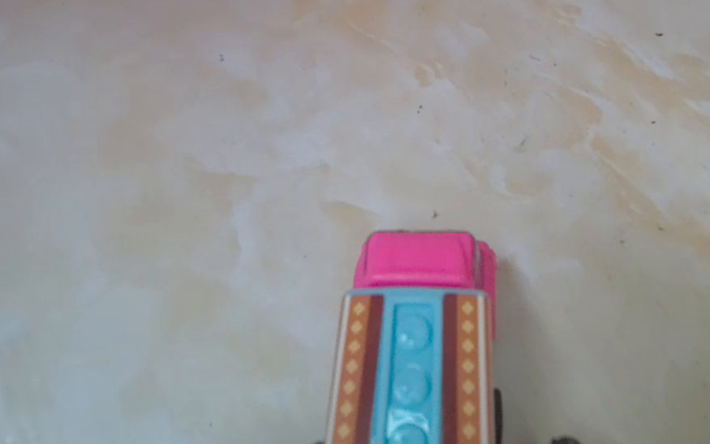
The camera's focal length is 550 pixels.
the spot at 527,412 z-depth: 0.112 m
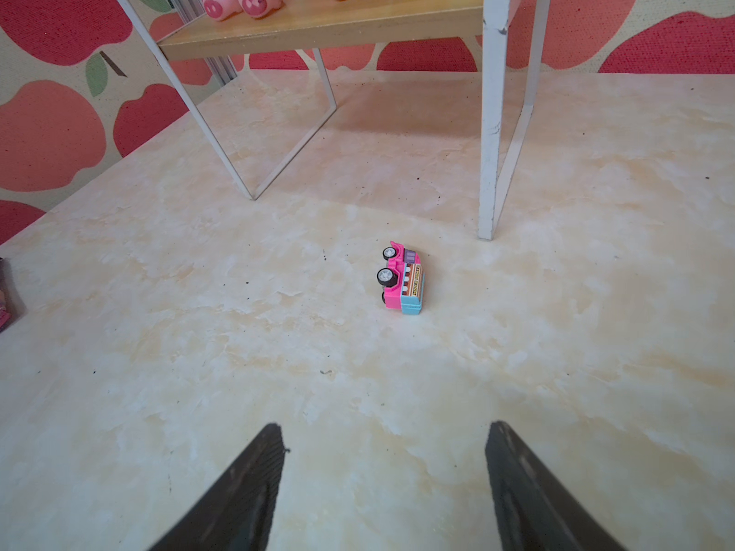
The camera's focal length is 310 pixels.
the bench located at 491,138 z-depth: 0.189 m
